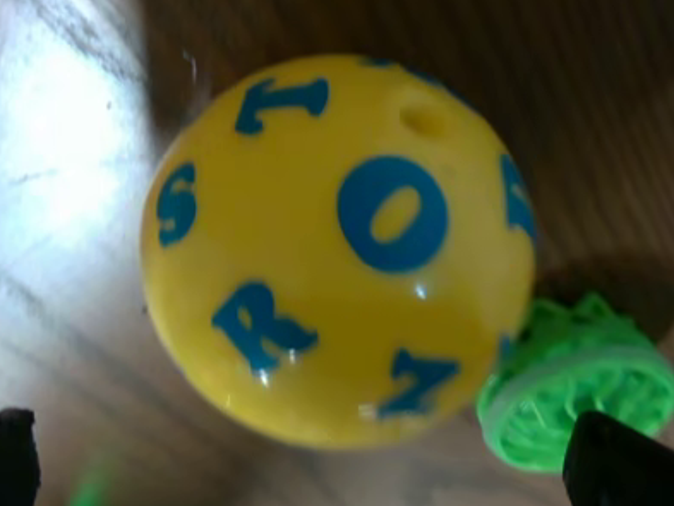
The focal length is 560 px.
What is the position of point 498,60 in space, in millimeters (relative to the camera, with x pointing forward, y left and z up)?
(115, -33, 39)

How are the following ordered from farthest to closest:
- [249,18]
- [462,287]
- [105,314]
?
[105,314]
[249,18]
[462,287]

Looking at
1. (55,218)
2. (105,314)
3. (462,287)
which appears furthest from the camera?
(105,314)

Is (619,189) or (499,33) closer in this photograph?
(499,33)

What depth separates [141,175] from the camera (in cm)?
12.1

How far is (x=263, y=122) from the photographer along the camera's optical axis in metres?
0.072

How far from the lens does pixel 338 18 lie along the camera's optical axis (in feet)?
0.346

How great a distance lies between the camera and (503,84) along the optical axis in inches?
4.68

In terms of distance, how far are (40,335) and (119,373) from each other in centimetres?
2.5

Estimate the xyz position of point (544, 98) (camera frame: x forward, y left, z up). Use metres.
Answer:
(0.121, -0.044, 0.033)

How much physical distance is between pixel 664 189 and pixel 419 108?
0.095 m

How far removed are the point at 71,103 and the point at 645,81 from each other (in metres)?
0.120

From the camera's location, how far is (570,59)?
116 mm

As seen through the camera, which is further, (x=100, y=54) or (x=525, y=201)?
(x=100, y=54)

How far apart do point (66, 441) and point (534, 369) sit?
14.7 cm

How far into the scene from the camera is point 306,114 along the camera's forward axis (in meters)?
0.072

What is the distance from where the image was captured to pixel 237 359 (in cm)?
7.2

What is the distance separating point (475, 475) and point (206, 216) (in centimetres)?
18.4

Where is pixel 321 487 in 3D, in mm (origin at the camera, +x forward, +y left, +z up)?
(211, 6, -89)

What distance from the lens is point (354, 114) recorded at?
0.071m

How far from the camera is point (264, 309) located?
2.69 inches

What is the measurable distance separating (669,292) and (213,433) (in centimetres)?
14.5

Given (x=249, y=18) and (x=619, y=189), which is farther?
(x=619, y=189)
